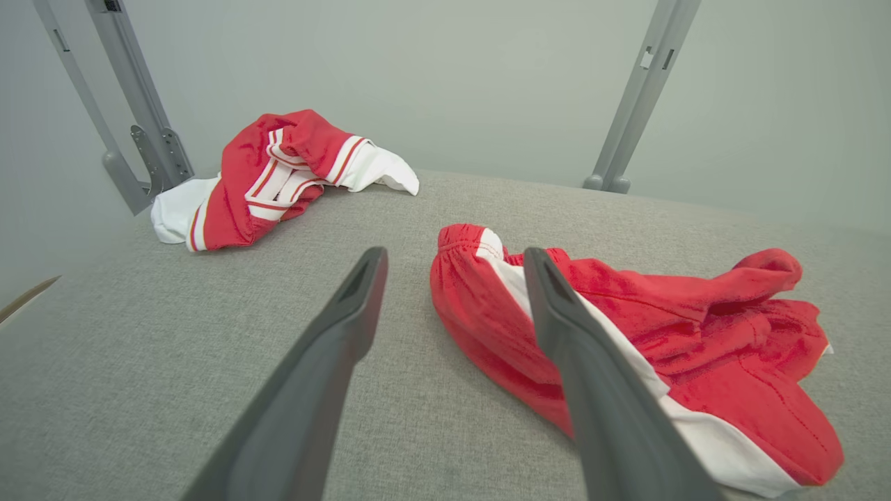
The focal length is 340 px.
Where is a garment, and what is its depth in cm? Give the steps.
Location: (292, 155)
Edge pixels: (152, 212), (373, 144)
Apparent size = √((373 - 152)² + (212 - 144)²) = 231 px
Real size ≈ 21.8 cm
Distance = focal length × real size / apparent size = 340 × 21.8 / 231 = 32.1 cm
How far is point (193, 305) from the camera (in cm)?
23.9
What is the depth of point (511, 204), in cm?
37.2
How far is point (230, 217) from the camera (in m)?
0.281
